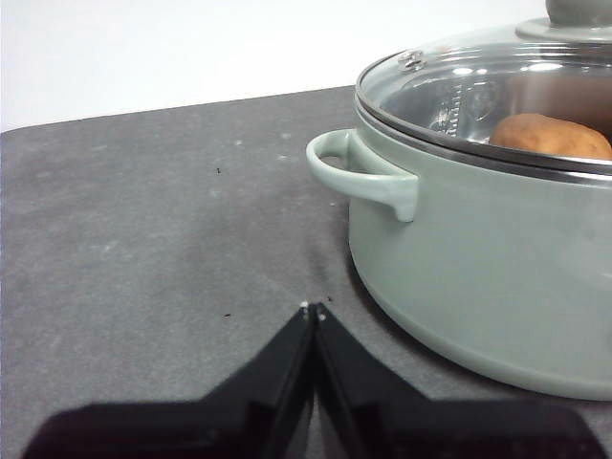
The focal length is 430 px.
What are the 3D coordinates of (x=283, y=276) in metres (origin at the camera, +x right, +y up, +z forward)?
(-0.023, -0.036, 0.331)

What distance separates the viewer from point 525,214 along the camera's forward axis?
0.556 ft

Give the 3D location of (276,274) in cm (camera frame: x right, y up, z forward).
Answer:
(-2.8, -3.5, 33.4)

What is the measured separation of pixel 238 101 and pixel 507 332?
2.061ft

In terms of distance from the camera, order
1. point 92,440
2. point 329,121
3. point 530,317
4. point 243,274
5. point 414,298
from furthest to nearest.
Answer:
point 329,121 > point 243,274 > point 414,298 > point 530,317 > point 92,440

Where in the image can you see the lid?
[477, 85]

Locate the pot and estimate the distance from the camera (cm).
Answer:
(497, 257), 18.3 cm

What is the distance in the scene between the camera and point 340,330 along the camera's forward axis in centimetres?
11.0

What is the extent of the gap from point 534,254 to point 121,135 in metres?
0.593

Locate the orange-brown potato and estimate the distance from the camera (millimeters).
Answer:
[550, 136], 264 millimeters

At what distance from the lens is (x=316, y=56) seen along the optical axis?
28.95 inches

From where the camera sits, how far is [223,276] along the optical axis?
337 mm

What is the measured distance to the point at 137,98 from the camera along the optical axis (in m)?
0.704

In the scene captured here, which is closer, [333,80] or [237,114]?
[237,114]

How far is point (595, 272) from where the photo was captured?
166 mm

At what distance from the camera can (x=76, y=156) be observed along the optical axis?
56.9 centimetres

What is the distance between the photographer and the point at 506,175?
168mm

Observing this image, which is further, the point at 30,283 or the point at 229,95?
the point at 229,95

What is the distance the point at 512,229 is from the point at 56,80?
0.718 meters

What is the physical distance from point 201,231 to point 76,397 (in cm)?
17.4
